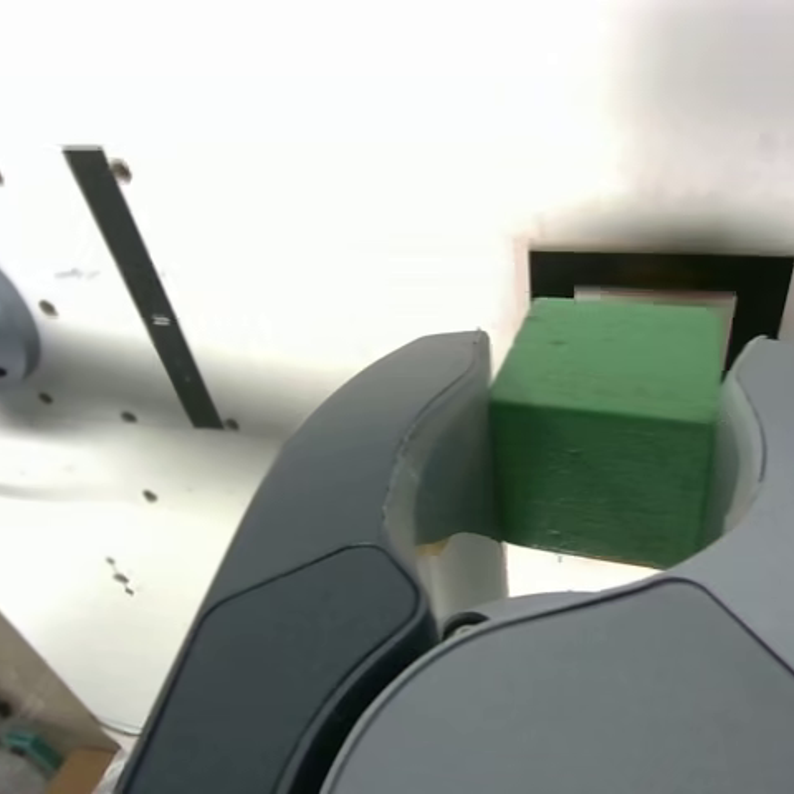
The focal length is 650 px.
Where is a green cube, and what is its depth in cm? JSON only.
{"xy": [606, 384], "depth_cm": 11.2}
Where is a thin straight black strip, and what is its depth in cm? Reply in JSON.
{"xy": [88, 161], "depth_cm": 26.3}
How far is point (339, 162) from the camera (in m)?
0.243
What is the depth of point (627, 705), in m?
0.054
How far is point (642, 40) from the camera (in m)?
0.199
